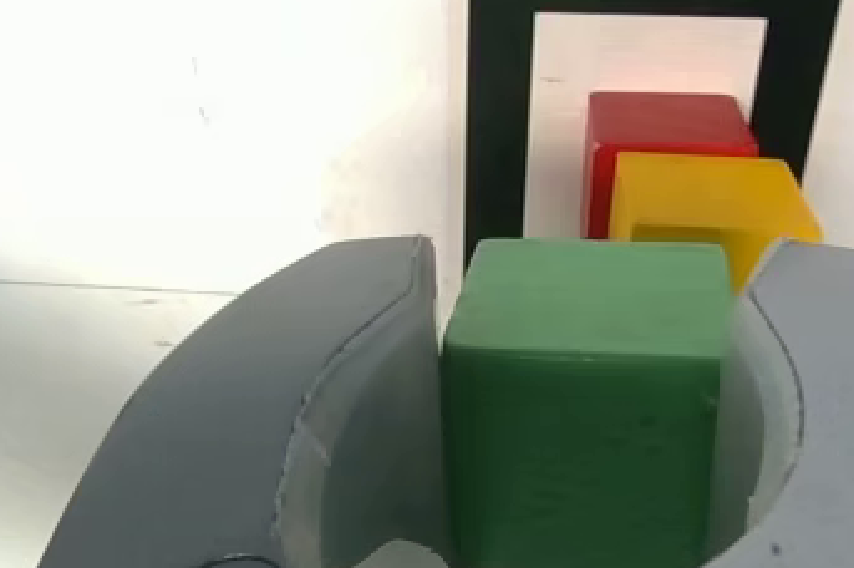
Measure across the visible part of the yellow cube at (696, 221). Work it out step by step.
Real size ≈ 4.3 cm
Edges: (611, 217), (818, 227)
Size in the image = √((818 - 611)² + (227 - 217)²) = 207 px
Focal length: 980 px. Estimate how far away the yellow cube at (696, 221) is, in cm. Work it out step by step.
Distance = focal length · real size / size in the image = 980 · 4.3 / 207 = 20.4 cm
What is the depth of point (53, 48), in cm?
27.8
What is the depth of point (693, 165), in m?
0.23
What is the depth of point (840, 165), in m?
0.28
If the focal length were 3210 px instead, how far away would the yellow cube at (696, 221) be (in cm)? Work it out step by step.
Distance = focal length · real size / size in the image = 3210 · 4.3 / 207 = 66.7 cm
